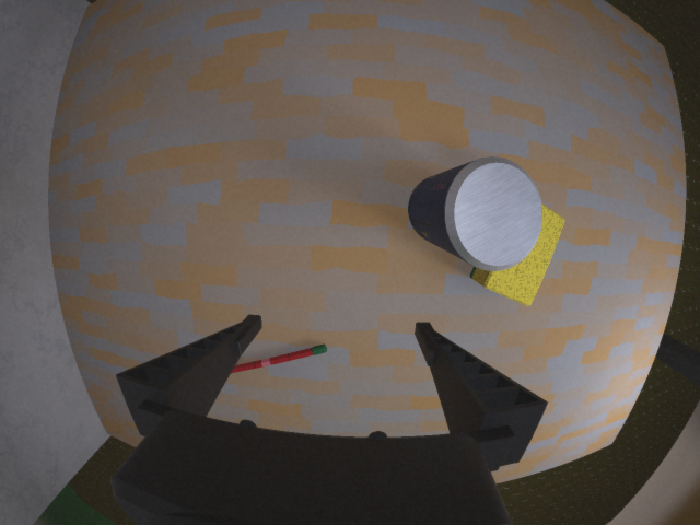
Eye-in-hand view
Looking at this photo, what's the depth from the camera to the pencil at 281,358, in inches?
11.3
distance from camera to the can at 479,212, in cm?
14.0
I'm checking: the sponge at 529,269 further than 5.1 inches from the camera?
yes
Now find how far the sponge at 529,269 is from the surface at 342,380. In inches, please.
9.0
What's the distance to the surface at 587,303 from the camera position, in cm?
27.4
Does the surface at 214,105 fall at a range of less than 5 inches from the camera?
no
